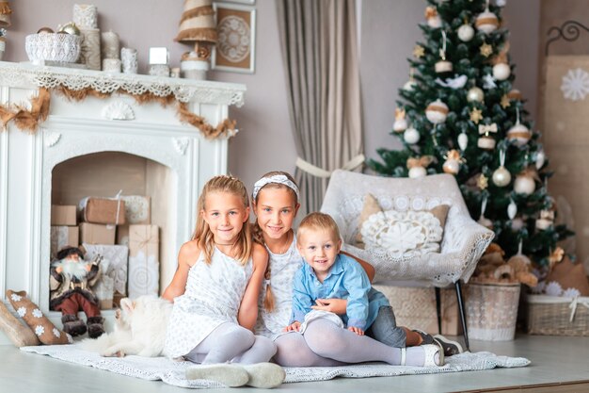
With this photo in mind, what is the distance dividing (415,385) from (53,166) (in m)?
2.42

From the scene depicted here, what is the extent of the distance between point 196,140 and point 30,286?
3.96 feet

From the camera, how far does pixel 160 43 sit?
5383 mm

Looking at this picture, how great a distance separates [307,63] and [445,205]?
1367 mm

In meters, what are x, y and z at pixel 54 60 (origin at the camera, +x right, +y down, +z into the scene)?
(-1.24, -0.70, 4.80)

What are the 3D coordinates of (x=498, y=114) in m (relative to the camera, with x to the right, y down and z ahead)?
(1.24, -0.50, 5.71)

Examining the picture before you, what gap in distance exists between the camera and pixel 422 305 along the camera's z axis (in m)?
5.38

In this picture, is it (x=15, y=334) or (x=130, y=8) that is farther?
(x=130, y=8)

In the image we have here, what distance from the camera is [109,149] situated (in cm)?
504

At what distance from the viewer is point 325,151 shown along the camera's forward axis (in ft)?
19.4

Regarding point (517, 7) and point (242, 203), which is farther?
point (517, 7)

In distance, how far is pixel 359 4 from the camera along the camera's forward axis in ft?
19.8

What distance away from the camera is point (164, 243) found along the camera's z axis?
539 cm

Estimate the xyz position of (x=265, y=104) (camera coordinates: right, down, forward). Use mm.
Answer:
(-177, -568, 5762)

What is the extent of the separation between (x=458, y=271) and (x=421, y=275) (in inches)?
7.2

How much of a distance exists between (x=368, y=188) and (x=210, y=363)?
200 centimetres

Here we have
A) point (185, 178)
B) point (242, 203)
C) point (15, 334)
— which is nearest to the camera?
point (242, 203)

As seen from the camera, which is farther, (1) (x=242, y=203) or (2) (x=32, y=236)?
(2) (x=32, y=236)

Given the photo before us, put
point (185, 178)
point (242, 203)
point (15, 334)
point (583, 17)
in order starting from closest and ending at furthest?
point (242, 203) → point (15, 334) → point (185, 178) → point (583, 17)

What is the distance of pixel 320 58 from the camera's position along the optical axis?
19.4ft

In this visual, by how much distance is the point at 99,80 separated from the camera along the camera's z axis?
488 centimetres

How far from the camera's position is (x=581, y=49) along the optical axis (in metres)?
6.73

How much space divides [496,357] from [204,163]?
2.05m
